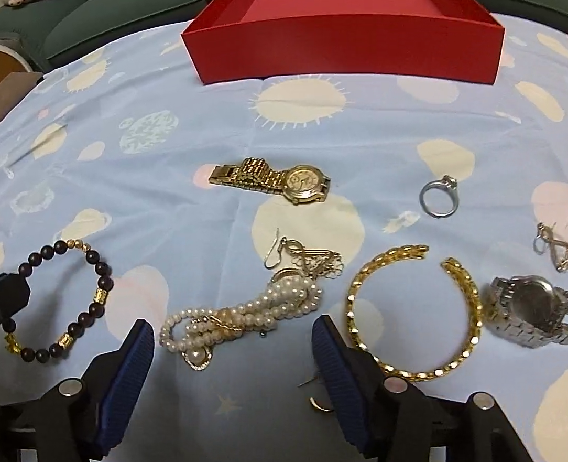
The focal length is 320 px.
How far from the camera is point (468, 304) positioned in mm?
118

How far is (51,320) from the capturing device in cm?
14.3

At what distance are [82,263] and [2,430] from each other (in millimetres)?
133

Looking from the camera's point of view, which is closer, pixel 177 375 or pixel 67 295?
pixel 177 375

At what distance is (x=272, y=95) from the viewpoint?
214mm

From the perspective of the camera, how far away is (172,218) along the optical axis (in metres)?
0.169

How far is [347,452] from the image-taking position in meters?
0.096

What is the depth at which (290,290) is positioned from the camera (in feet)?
0.410

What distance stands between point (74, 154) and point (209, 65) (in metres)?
0.139

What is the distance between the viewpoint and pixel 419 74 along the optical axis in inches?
7.99

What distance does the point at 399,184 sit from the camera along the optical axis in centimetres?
15.6

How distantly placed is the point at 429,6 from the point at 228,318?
39.1 cm

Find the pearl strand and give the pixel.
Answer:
(241,317)

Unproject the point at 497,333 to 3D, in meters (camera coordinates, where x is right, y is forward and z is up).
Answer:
(0.091, 0.109, -0.041)

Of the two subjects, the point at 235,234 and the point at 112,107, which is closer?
the point at 235,234

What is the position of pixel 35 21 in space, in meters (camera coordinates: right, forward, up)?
(-0.919, 0.774, 0.847)

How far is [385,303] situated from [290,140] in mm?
108

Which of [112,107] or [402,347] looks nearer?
[402,347]
